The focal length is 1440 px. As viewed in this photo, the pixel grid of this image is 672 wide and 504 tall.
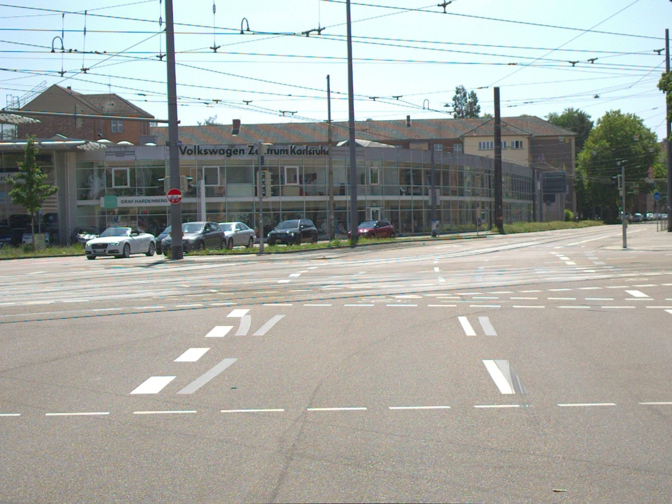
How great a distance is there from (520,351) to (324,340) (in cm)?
282

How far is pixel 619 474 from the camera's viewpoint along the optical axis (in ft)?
28.9

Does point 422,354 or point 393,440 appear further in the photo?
point 422,354

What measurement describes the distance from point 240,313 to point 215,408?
10.2 meters

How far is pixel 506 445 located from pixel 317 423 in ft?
5.76

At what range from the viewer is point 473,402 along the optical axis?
12.4 metres

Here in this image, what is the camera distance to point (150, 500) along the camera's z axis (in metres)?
8.04

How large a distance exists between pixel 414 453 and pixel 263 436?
1.28 metres

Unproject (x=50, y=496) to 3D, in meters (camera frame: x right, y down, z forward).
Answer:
(-1.61, 1.36, 8.12)

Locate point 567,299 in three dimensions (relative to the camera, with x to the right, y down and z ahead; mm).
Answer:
(4067, 833, 25231)

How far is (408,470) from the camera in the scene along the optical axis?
9.01m

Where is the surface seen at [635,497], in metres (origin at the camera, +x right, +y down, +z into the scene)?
(1.68, 1.37, 8.06)

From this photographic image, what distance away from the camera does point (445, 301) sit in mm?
24673

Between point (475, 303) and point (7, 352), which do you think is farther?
point (475, 303)

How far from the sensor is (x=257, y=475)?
343 inches

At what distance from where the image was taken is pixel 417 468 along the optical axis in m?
8.98

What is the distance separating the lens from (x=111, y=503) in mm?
7921

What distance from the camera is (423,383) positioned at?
1375 centimetres

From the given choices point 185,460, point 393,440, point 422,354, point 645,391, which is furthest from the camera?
point 422,354

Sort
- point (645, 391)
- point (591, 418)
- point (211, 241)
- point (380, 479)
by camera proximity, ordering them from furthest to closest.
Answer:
1. point (211, 241)
2. point (645, 391)
3. point (591, 418)
4. point (380, 479)

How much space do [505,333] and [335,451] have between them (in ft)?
31.2

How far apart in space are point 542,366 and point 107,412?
17.8ft

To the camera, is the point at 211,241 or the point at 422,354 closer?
the point at 422,354
